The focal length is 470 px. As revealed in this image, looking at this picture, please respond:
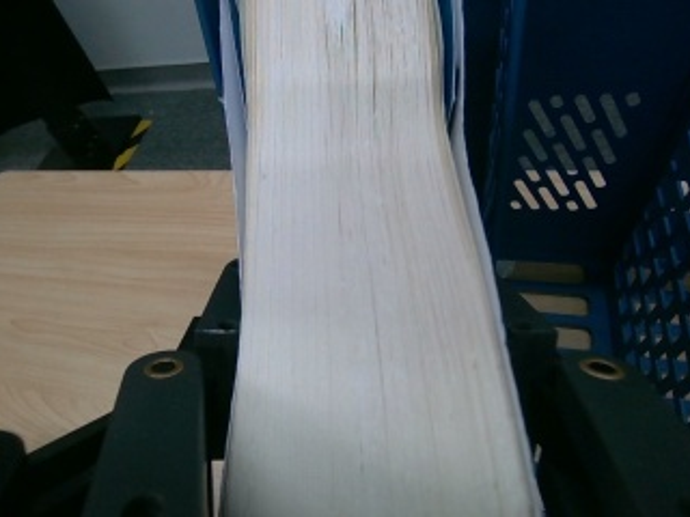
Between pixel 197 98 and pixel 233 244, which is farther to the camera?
pixel 197 98

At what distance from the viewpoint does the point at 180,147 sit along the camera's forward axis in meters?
1.443

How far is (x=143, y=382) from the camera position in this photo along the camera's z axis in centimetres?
6.4

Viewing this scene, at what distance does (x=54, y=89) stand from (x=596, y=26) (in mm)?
1510

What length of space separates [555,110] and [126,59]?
5.589 ft

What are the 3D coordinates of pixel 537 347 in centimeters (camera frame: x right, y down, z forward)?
(3.1, 1.5, 7.9)

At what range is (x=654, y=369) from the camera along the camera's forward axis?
234 millimetres

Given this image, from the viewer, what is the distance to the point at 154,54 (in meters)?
1.549

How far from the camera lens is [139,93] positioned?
1.656m

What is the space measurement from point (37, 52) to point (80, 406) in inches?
51.47

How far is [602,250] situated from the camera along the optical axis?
31.4 centimetres

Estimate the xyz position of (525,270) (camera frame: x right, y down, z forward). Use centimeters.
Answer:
(12.5, 0.8, 33.5)

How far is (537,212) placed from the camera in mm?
302

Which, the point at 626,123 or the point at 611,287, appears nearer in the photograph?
the point at 626,123

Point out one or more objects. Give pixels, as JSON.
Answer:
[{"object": "thick book", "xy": [363, 216]}]

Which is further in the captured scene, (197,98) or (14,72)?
(197,98)

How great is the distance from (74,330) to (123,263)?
0.230ft

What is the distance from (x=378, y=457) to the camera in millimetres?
68
